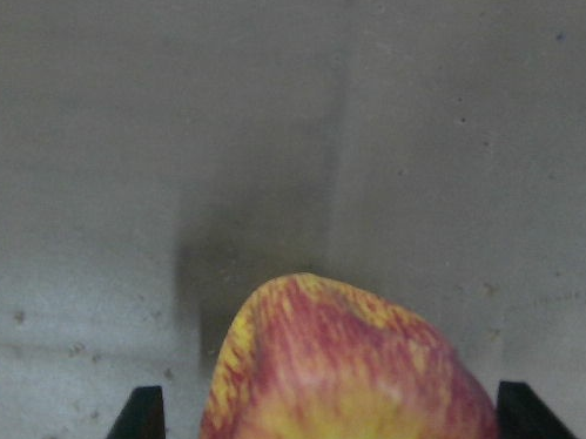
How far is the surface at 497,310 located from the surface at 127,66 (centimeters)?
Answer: 12.9 cm or so.
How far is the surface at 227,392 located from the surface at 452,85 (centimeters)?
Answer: 10.4 cm or so.
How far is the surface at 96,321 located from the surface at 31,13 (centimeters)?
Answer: 8.9 cm or so.
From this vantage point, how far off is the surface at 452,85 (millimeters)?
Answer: About 156 mm.
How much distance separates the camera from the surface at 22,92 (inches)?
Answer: It's 6.0 in away.
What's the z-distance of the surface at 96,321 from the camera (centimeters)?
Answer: Roughly 16.0 cm from the viewpoint.
